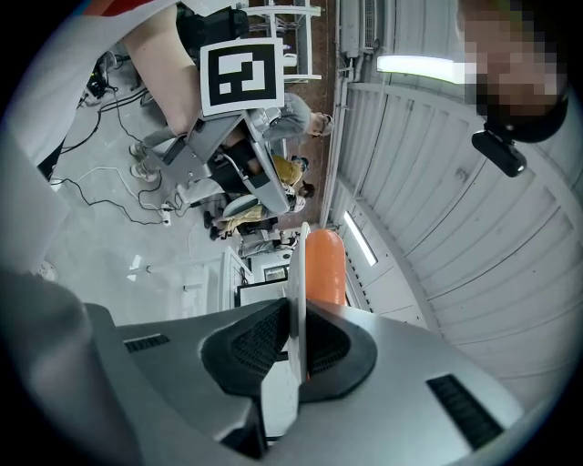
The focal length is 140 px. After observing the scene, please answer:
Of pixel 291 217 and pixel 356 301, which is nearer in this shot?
pixel 356 301

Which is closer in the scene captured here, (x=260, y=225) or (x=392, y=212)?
(x=392, y=212)

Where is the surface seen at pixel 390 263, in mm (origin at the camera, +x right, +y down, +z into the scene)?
(1750, 557, 2125)

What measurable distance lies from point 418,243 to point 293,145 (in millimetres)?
2846

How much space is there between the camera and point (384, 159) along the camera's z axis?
1.751 meters

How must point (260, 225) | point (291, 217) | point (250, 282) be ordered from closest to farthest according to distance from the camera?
point (250, 282) → point (260, 225) → point (291, 217)

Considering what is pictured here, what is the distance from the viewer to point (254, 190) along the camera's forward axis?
6.13 inches

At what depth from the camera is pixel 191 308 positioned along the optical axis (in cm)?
120.6

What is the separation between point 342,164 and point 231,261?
3.300m

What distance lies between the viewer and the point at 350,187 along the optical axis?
2.828 m

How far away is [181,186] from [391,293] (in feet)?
12.316

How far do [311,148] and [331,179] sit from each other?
0.850m

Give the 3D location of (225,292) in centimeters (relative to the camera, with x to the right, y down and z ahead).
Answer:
(-38.8, 34.7, 70.6)

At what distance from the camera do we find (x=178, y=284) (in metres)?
1.141

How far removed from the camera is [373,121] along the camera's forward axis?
5.510 feet

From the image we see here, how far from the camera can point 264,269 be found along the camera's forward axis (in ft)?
14.307

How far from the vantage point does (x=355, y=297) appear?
10.731 ft

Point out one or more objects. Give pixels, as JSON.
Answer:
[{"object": "plate", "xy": [298, 274]}]
